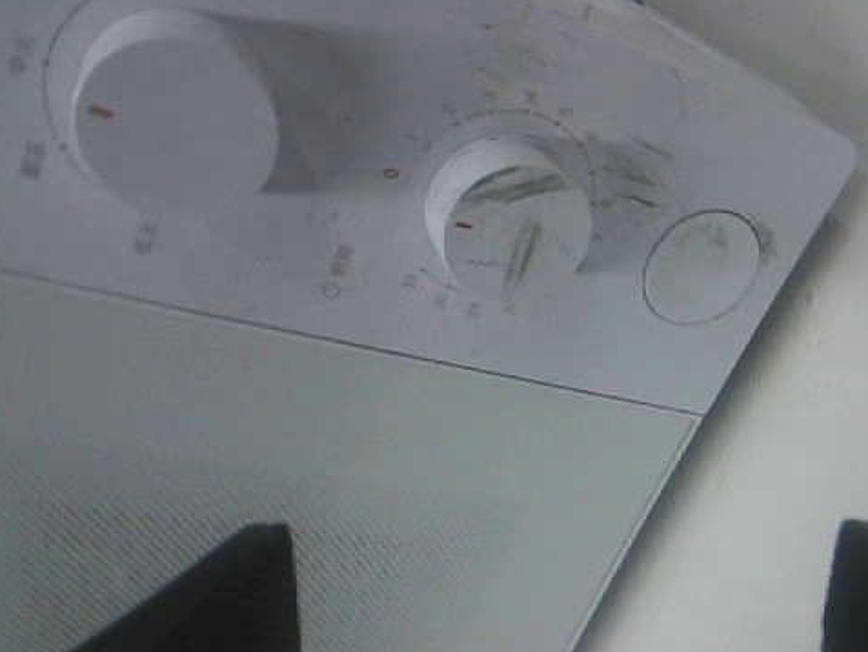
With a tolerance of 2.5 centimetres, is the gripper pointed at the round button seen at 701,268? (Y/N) N
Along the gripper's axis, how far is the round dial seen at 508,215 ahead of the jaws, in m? ~0.100 metres
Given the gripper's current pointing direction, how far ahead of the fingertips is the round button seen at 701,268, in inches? ~5.5 inches
